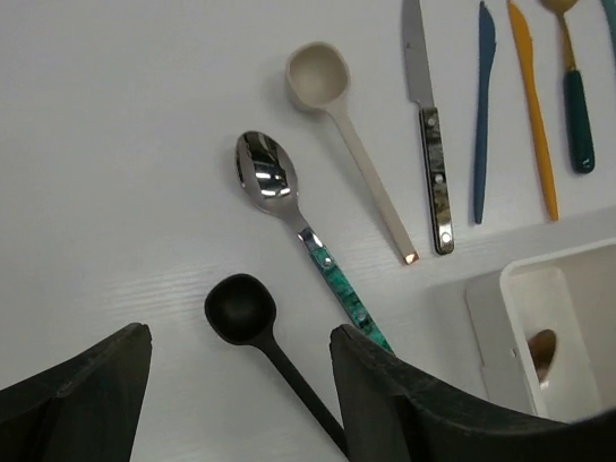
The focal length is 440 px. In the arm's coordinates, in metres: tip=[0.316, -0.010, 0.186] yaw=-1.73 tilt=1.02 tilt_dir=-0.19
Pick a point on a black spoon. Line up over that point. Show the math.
Black spoon: pixel (239, 305)
Spot straight below the gripper: (237, 331)
Error right in the picture ≈ 0.001 m
Error up in the picture ≈ 0.018 m
Picture right, in the arm's axes = (cos(yaw), sin(yaw)) = (cos(-1.73), sin(-1.73)) = (-0.159, -0.987)
Picture up, in the arm's axes = (-sin(yaw), cos(yaw)) = (0.987, -0.159)
Move = error right × picture right + error up × picture up = 0.001 × (-0.159, -0.987) + 0.018 × (0.987, -0.159) = (0.018, -0.004) m
Goal = tip + move = (0.316, -0.010) + (0.018, -0.004) = (0.334, -0.014) m
Length of the move = √(0.018² + (-0.004)²) = 0.018 m
Lined up before moving (within 0.02 m)? 0.018 < 0.02, so yes
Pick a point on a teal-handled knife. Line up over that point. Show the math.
Teal-handled knife: pixel (486, 19)
Spot straight below the gripper: (237, 331)
Error right in the picture ≈ 0.203 m
Error up in the picture ≈ 0.254 m
Picture right, in the arm's axes = (cos(yaw), sin(yaw)) = (cos(-1.73), sin(-1.73)) = (-0.159, -0.987)
Picture up, in the arm's axes = (-sin(yaw), cos(yaw)) = (0.987, -0.159)
Move = error right × picture right + error up × picture up = 0.203 × (-0.159, -0.987) + 0.254 × (0.987, -0.159) = (0.218, -0.241) m
Goal = tip + move = (0.316, -0.010) + (0.218, -0.241) = (0.534, -0.251) m
Length of the move = √(0.218² + (-0.241)²) = 0.325 m
Lined up before moving (within 0.02 m)? 0.325 ≥ 0.02, so no
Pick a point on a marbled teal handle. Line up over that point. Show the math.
Marbled teal handle: pixel (338, 282)
Spot straight below the gripper: (237, 331)
Error right in the picture ≈ 0.073 m
Error up in the picture ≈ 0.036 m
Picture right, in the arm's axes = (cos(yaw), sin(yaw)) = (cos(-1.73), sin(-1.73)) = (-0.159, -0.987)
Picture up, in the arm's axes = (-sin(yaw), cos(yaw)) = (0.987, -0.159)
Move = error right × picture right + error up × picture up = 0.073 × (-0.159, -0.987) + 0.036 × (0.987, -0.159) = (0.024, -0.078) m
Goal = tip + move = (0.316, -0.010) + (0.024, -0.078) = (0.340, -0.088) m
Length of the move = √(0.024² + (-0.078)²) = 0.082 m
Lined up before moving (within 0.02 m)? 0.082 ≥ 0.02, so no
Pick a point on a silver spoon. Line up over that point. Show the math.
Silver spoon: pixel (267, 174)
Spot straight below the gripper: (237, 331)
Error right in the picture ≈ 0.021 m
Error up in the picture ≈ 0.110 m
Picture right, in the arm's axes = (cos(yaw), sin(yaw)) = (cos(-1.73), sin(-1.73)) = (-0.159, -0.987)
Picture up, in the arm's axes = (-sin(yaw), cos(yaw)) = (0.987, -0.159)
Move = error right × picture right + error up × picture up = 0.021 × (-0.159, -0.987) + 0.110 × (0.987, -0.159) = (0.105, -0.038) m
Goal = tip + move = (0.316, -0.010) + (0.105, -0.038) = (0.421, -0.048) m
Length of the move = √(0.105² + (-0.038)²) = 0.112 m
Lined up before moving (within 0.02 m)? 0.112 ≥ 0.02, so no
